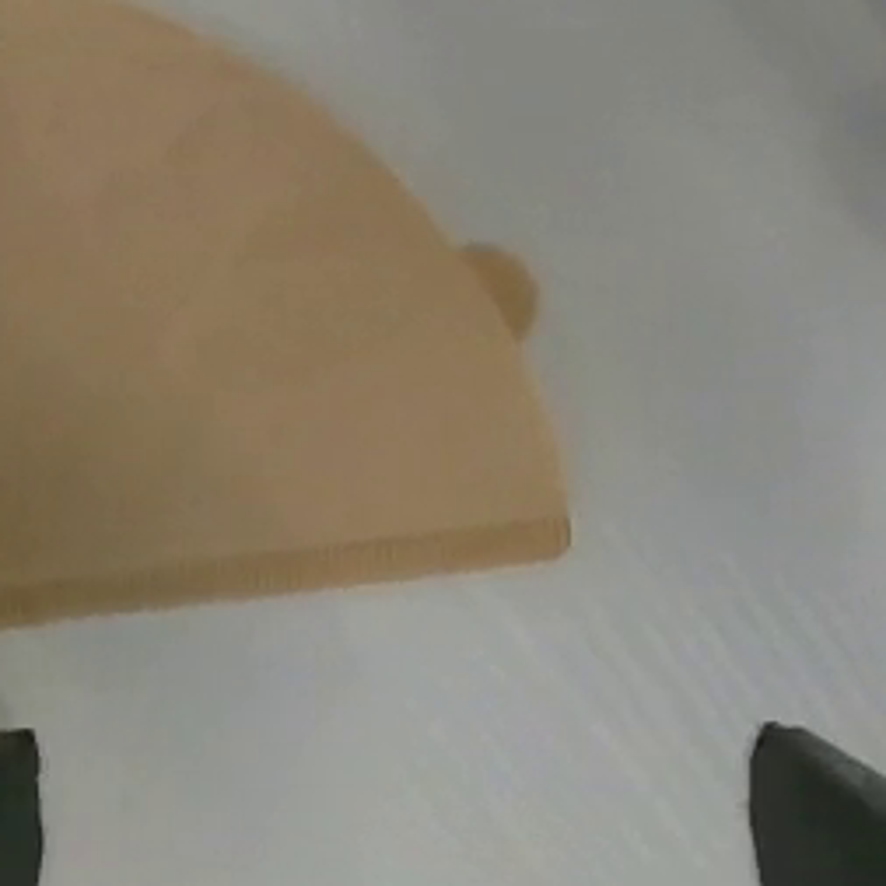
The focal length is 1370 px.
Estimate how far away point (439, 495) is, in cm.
25.1
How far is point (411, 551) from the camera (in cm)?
25.3
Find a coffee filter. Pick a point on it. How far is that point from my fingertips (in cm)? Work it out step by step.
Where the fingertips would meet: pixel (394, 762), depth ≈ 14.9 cm
Coffee filter: pixel (208, 379), depth ≈ 24.5 cm
Forward = object depth - fingertip depth = 24.5 - 14.9 = 9.6 cm
Right of the fingertips ≈ -3.5 cm
Down from the fingertips ≈ -5.7 cm
Distance = √(forward² + right² + down²) = √(9.6² + (-3.5)² + (-5.7)²) = 11.7 cm
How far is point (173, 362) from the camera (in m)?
0.24
